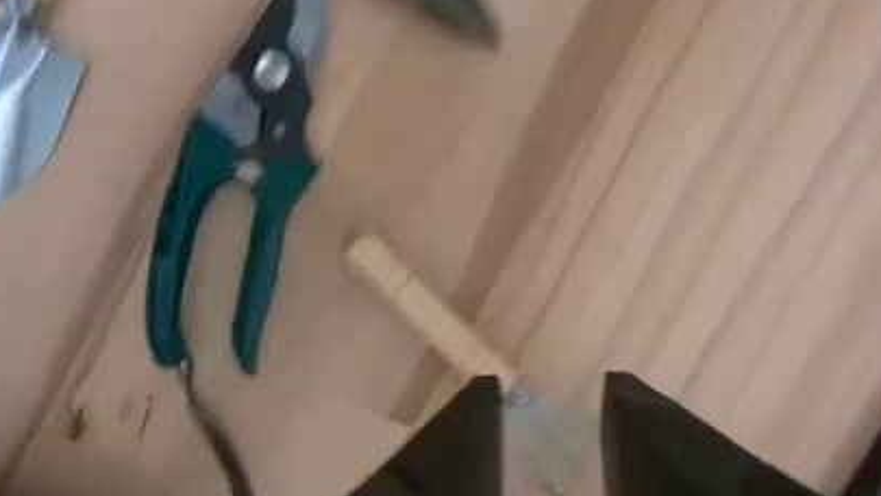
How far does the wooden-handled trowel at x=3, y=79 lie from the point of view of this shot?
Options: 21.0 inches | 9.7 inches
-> 9.7 inches
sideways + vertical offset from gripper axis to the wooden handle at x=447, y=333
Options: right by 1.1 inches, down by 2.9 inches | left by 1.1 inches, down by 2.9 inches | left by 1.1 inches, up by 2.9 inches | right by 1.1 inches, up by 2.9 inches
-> left by 1.1 inches, down by 2.9 inches
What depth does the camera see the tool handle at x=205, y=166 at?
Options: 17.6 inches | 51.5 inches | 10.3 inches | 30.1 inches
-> 10.3 inches
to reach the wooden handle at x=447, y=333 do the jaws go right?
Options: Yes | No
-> No
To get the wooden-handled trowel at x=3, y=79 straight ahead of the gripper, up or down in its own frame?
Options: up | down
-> up
